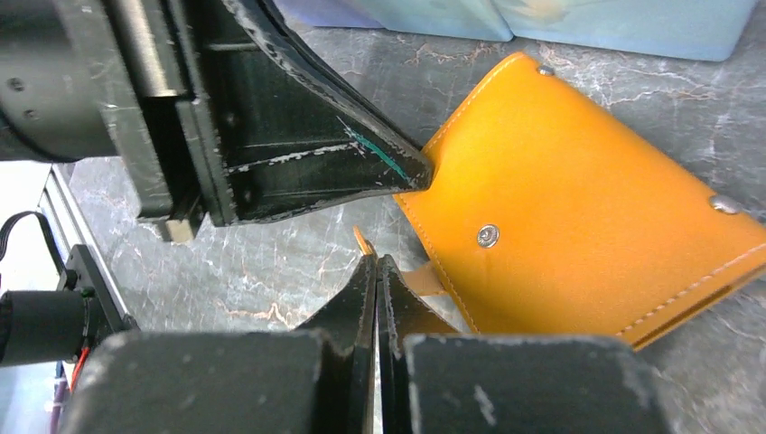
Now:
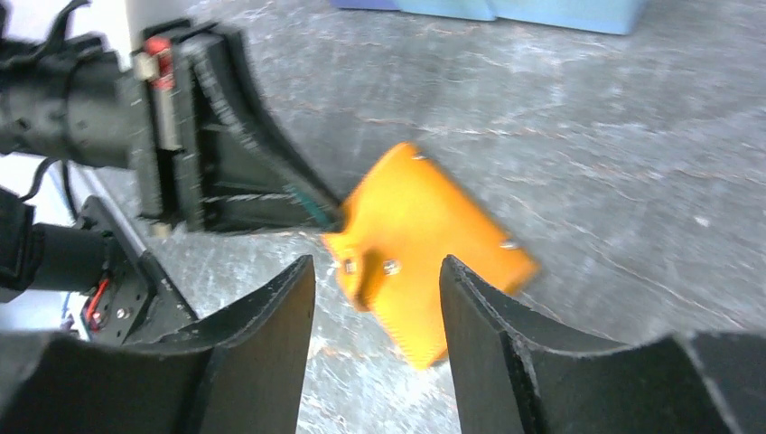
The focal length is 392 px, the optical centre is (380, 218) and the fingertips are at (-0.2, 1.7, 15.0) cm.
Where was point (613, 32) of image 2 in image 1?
[703, 57]
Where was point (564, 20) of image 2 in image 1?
[619, 42]
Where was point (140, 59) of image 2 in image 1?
out of view
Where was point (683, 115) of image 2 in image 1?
out of view
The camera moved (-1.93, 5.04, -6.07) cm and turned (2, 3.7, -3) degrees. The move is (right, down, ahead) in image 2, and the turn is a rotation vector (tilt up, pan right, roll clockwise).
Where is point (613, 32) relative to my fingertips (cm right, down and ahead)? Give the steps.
In image 1: (703, 57)
Lens distortion: small
Without the rotation = (703, 57) rotated by (-2, -3.7, 3) degrees = (666, 96)
Disparity in y = 96 - 32 = 64 px
Pixels from centre = 96 - 218 = -122 px
Depth = (focal length * move down - pixels from centre * move ahead) / disparity = (392 * 5.04 - (-122) * (-6.07)) / 64 = (1975.68 - 740.54) / 64 = 1235.14 / 64 = 19.3 cm
Right of the camera: about 11.6 cm
Down from the camera: about -9.3 cm
Offset = (right, down, depth) - fingertips = (11.6, -9.3, 19.3) - (-0.2, 1.7, 15.0) = (11.8, -11.0, 4.3) cm
Between the fingers? no
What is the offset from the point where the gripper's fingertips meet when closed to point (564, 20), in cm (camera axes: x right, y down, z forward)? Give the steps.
In image 1: (619, 42)
Lens distortion: small
Without the rotation = (619, 42) rotated by (-2, -3.7, 3) degrees = (590, 76)
Disparity in y = 76 - 20 = 56 px
Pixels from centre = 76 - 218 = -142 px
Depth = (focal length * move down - pixels from centre * move ahead) / disparity = (392 * 5.04 - (-142) * (-6.07)) / 56 = (1975.68 - 861.94) / 56 = 1113.74 / 56 = 19.9 cm
Right of the camera = (x - centre x) * depth / focal length = (564 - 380) * 19.9 / 392 = 9.3 cm
Down from the camera = (y - centre y) * depth / focal length = (20 - 218) * 19.9 / 392 = -10.1 cm
Offset = (right, down, depth) - fingertips = (9.3, -10.1, 19.9) - (-0.2, 1.7, 15.0) = (9.5, -11.8, 4.9) cm
Between the fingers? no
